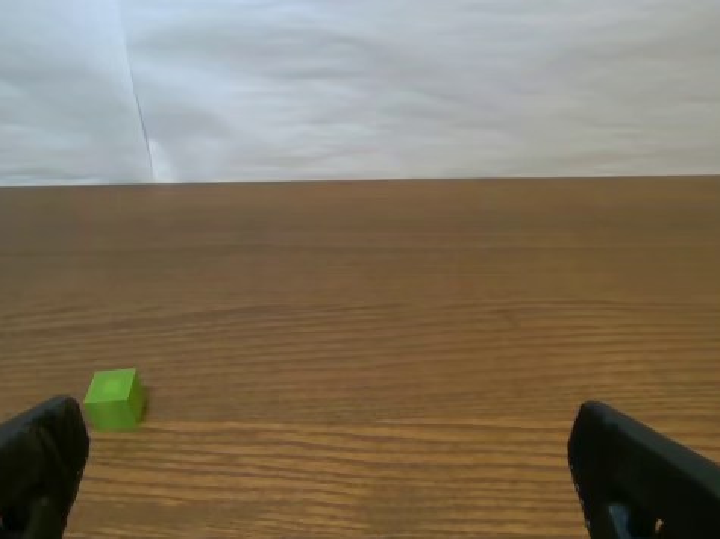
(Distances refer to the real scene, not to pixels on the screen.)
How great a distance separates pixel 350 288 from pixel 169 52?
0.351m

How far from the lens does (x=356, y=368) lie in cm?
35.2

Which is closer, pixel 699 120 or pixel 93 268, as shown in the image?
pixel 93 268

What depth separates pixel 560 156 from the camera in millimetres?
634

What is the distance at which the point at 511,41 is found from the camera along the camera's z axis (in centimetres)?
55.8

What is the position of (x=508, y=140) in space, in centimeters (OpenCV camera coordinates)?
(18.0, -15.8, 62.0)

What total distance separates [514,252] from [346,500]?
0.309m

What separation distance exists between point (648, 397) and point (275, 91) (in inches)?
18.66

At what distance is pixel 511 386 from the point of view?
1.114ft

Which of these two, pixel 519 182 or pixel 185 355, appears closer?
pixel 185 355

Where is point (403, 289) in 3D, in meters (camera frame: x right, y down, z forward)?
(0.037, 0.018, 0.435)

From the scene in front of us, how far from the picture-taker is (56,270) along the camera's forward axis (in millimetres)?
454

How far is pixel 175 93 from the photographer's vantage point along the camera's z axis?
57.0cm

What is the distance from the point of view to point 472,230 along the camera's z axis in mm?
527

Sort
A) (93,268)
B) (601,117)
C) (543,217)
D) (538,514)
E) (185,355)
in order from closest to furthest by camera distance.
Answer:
(538,514)
(185,355)
(93,268)
(543,217)
(601,117)

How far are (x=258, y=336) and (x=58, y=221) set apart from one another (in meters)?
0.325

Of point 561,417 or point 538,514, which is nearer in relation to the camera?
point 538,514

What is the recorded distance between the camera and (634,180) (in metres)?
0.642

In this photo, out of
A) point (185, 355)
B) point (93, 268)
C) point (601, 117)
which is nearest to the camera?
point (185, 355)

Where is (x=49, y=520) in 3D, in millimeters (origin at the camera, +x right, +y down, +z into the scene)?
(-55, 44, 83)

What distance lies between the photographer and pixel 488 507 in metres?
0.265

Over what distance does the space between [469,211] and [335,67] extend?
0.728ft

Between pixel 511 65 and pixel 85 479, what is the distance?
0.565 metres
